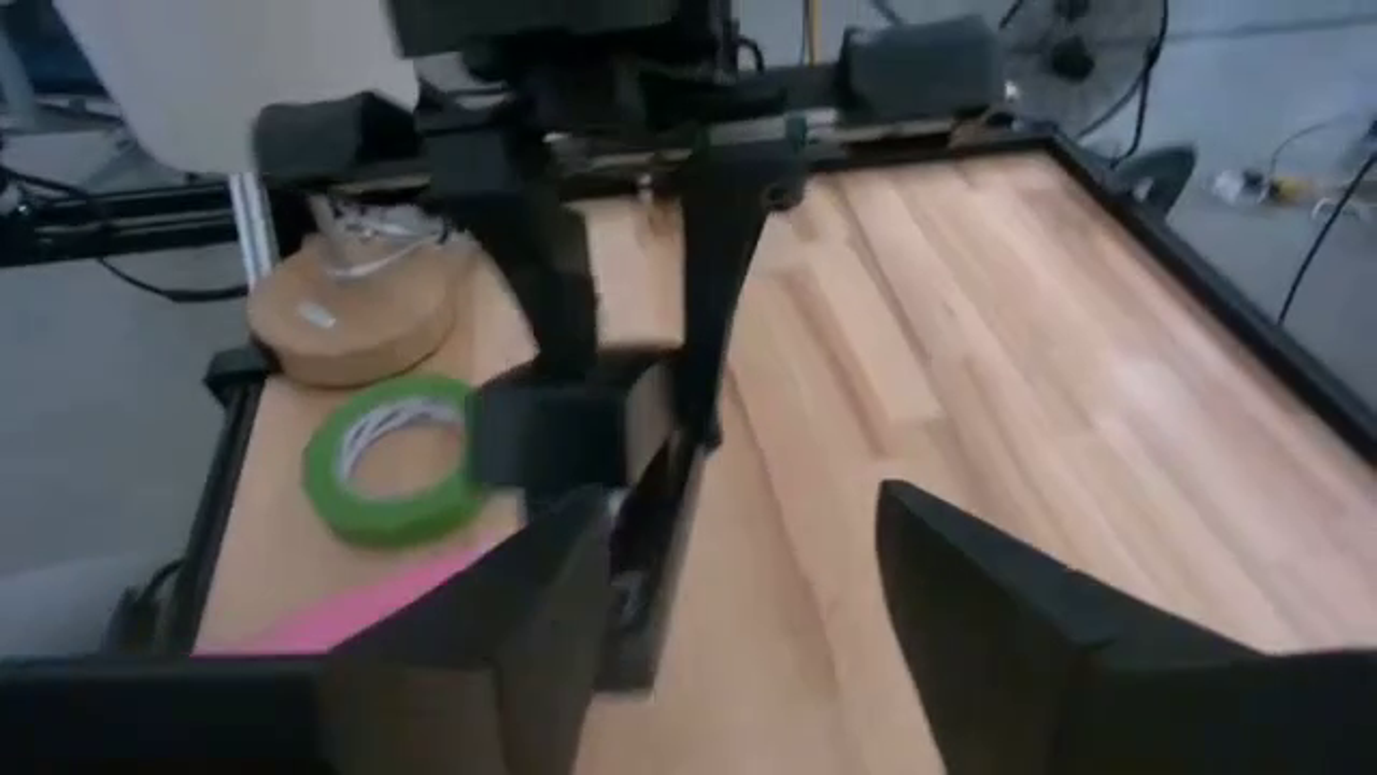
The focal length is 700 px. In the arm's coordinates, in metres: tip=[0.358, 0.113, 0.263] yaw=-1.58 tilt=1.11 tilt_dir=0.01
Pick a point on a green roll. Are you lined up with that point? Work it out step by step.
Green roll: pixel (403, 401)
Spot straight below the gripper: below the image
Gap right in the image ~ -0.205 m
Gap up in the image ~ 0.251 m
Image right, in the arm's axes = (cos(yaw), sin(yaw)) = (cos(-1.58), sin(-1.58)) = (-0.009, -1.000)
Image up, in the arm's axes = (-sin(yaw), cos(yaw)) = (1.000, -0.009)
Move = gap right * image right + gap up * image up = -0.205 * (-0.009, -1.000) + 0.251 * (1.000, -0.009) = (0.253, 0.203) m
Goal = tip + move = (0.358, 0.113) + (0.253, 0.203) = (0.611, 0.316) m
Distance to move = sqrt(0.253**2 + 0.203**2) = 0.324 m
Lined up (within 0.02 m)? 0.324 >= 0.02, so no
